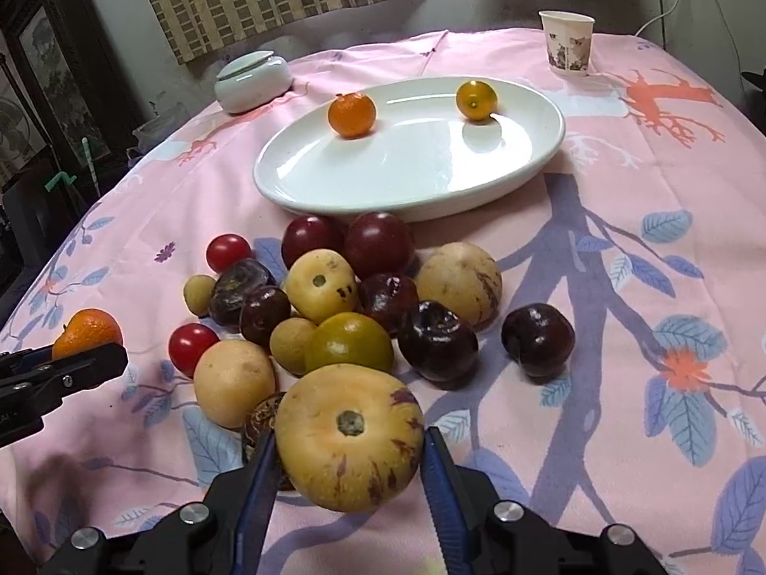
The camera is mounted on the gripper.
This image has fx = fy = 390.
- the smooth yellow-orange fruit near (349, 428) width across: 4.4 centimeters
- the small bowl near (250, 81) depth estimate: 52.4 centimeters
